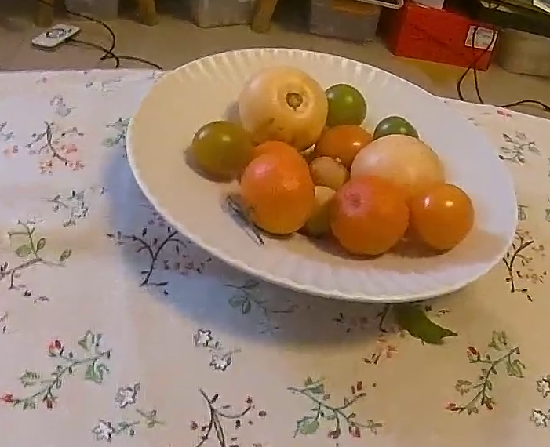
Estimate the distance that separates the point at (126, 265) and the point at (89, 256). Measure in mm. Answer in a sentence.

Taking depth into account, the point at (126, 265) and the point at (89, 256) are 19 millimeters apart.

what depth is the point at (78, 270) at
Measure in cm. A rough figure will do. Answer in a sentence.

From where the picture was taken, the point at (78, 270) is about 27 centimeters away.

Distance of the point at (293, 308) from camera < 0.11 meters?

nope

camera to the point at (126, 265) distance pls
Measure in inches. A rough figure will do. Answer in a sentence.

Relative to the camera, the point at (126, 265) sits at a depth of 11 inches.

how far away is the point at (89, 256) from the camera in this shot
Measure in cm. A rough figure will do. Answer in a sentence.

In this image, the depth of the point at (89, 256) is roughly 28 centimeters.

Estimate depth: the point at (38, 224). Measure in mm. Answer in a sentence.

The point at (38, 224) has a depth from the camera of 283 millimeters.

